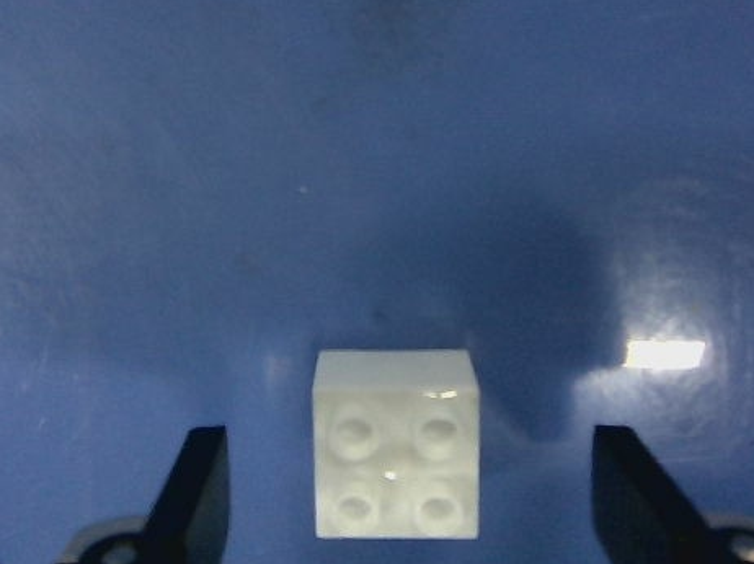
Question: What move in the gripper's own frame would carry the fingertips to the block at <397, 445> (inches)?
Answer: Go 0.2 inches left, 0.1 inches up and 0.2 inches back.

